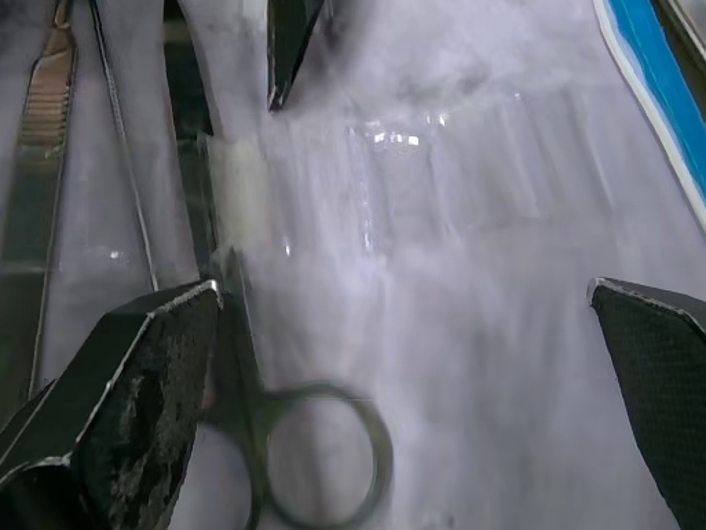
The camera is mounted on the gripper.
[request] For this photo, is the spot at pixel (372, 128) or the spot at pixel (482, 518) closer to the camera?
[reply] The spot at pixel (482, 518).
[request] Taking 17 centimetres as the threshold, is the spot at pixel (373, 351) beyond it from the camera?
[reply] No.
[request] distance from the spot at pixel (373, 351) to the spot at pixel (286, 326)? Round it. Write numbers in words.
[reply] Two centimetres.
